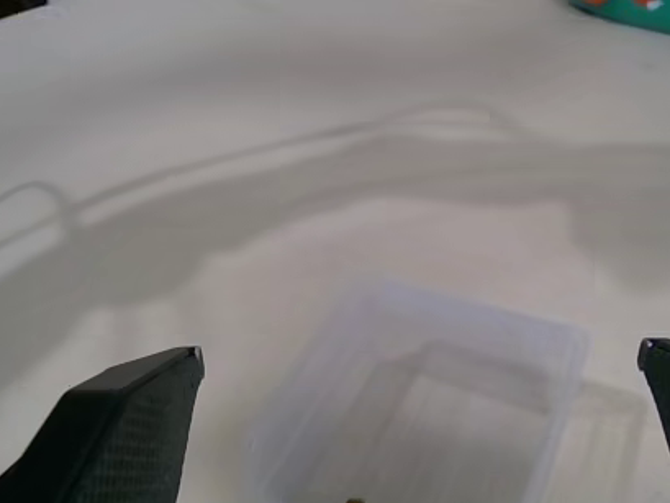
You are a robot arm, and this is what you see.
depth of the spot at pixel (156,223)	40.2 cm
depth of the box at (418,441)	26.6 cm
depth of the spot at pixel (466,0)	61.7 cm
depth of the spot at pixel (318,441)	27.1 cm
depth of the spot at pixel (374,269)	34.7 cm
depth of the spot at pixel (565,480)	24.2 cm
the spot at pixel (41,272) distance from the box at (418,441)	24.2 cm
